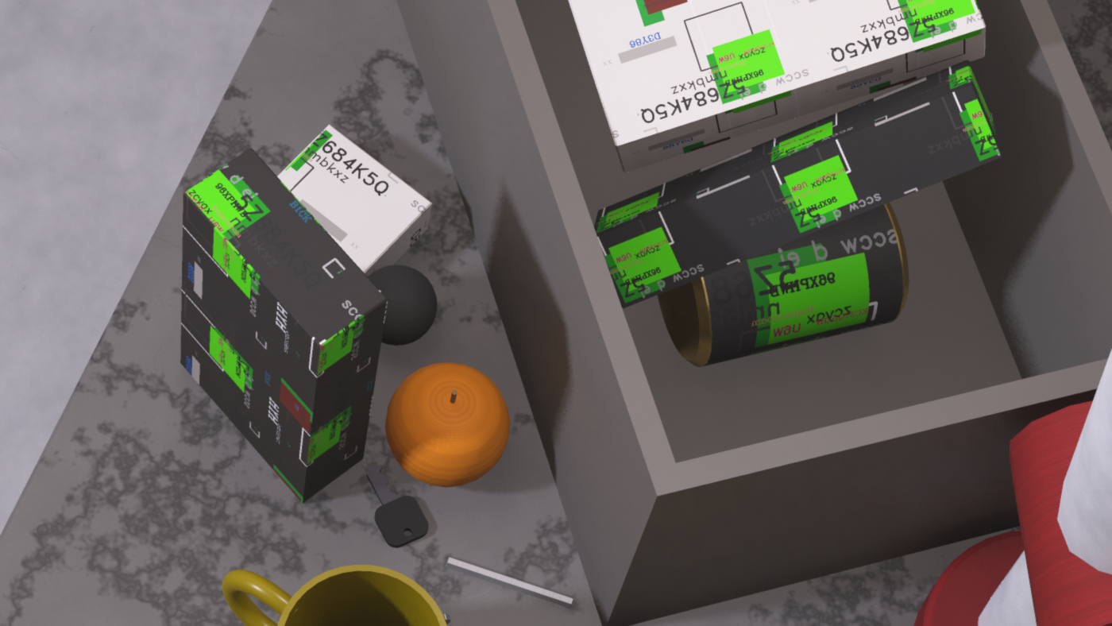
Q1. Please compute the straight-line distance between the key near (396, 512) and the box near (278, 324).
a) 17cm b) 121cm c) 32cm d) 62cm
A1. a) 17cm

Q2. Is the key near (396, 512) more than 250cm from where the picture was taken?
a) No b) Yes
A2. a) No

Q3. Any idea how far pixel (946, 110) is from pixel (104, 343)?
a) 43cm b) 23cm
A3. a) 43cm

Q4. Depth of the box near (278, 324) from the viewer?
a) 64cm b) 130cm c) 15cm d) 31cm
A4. b) 130cm

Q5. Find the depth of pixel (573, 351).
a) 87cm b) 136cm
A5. b) 136cm

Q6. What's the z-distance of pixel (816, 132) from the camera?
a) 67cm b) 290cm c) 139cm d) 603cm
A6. c) 139cm

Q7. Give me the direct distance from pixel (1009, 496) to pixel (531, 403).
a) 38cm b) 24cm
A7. b) 24cm

